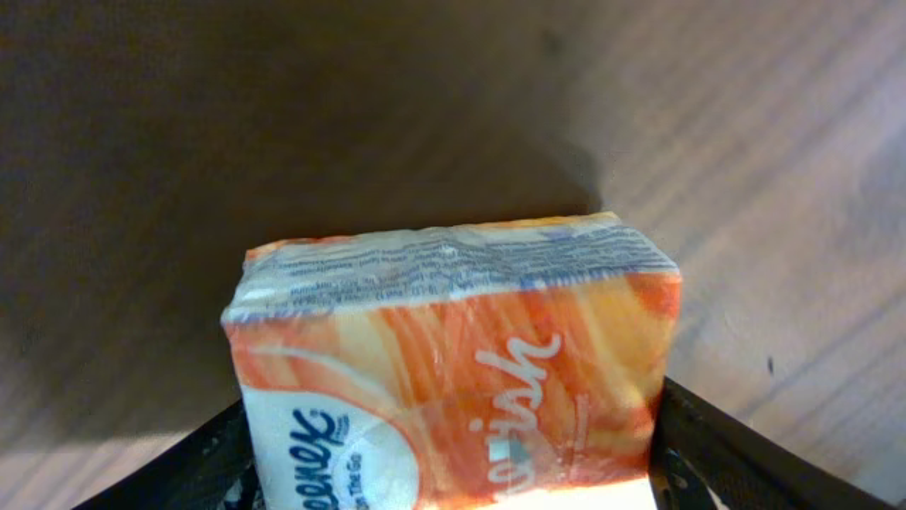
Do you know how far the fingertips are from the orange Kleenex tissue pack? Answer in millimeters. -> 31 mm
